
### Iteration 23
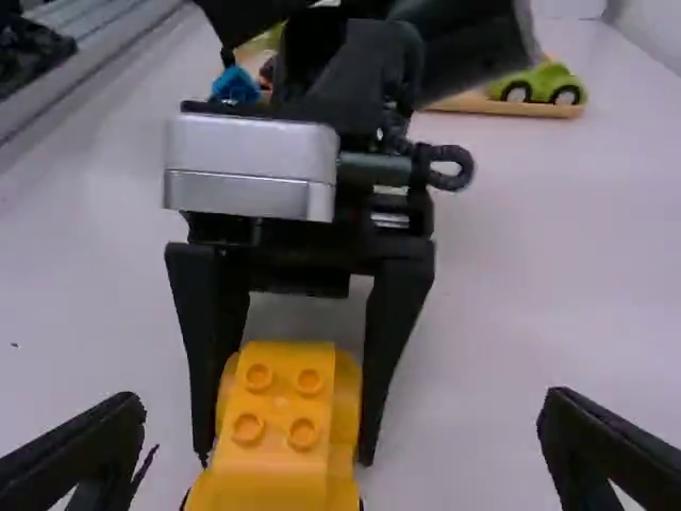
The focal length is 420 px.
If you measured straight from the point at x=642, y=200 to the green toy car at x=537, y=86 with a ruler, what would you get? ~16.0 cm
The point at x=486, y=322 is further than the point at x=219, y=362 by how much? ~7.3 cm
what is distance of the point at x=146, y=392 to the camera ~19.1 cm

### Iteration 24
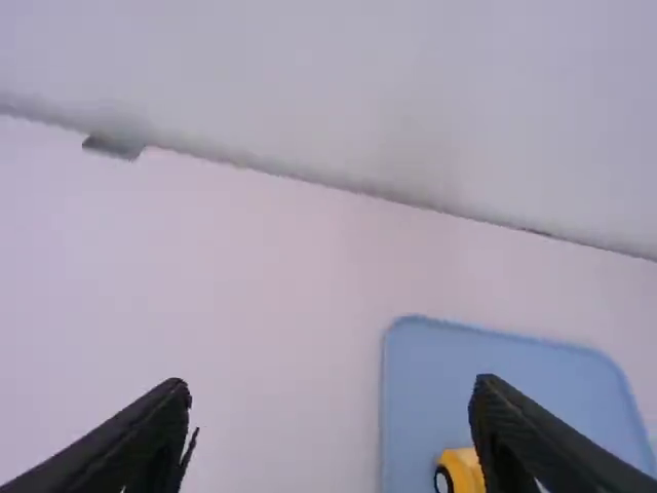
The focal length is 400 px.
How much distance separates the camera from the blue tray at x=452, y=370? ~40.3 cm
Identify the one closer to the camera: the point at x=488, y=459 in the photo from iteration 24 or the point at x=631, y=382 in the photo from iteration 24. the point at x=488, y=459 in the photo from iteration 24
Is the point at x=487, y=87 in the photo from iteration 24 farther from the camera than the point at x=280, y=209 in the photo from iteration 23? yes
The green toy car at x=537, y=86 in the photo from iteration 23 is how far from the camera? ~41.0 cm
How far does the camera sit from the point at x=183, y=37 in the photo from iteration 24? ~41.5 cm
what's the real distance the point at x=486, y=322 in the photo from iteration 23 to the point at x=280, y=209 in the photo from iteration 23 ~16.2 cm
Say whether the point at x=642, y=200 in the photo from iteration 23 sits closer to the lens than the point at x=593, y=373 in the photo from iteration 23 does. no
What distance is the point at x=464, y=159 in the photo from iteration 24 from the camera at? ~49.6 cm
